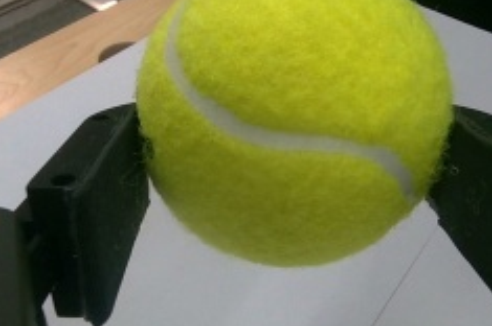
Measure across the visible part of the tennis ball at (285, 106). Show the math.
True size ≈ 5.4 cm
Endpoints: (137, 106), (451, 106)
Size in pixels = 451 - 137 = 314 px
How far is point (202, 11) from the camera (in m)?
0.070
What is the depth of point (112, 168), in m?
0.084
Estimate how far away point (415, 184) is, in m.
0.077
